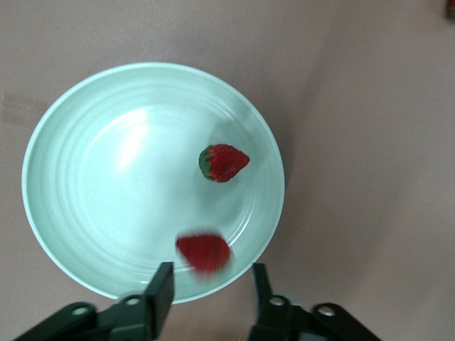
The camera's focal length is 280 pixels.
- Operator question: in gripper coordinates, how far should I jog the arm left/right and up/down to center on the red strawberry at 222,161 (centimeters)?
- Shift 0.5 centimeters to the right and 6.7 centimeters up.
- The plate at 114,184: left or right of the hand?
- From what I can see, left.
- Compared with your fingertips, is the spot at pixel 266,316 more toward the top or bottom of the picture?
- The spot at pixel 266,316 is nearer the bottom of the picture than the fingertips.
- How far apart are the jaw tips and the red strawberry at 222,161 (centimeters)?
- 8.2 centimeters away.
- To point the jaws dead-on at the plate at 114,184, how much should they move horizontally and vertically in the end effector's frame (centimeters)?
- The sideways and vertical offset from the gripper's axis to the plate at 114,184 is 8.5 centimeters to the left and 4.8 centimeters up.
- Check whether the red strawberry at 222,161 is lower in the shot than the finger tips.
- No.
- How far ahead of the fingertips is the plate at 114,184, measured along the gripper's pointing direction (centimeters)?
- Approximately 6.7 centimeters.
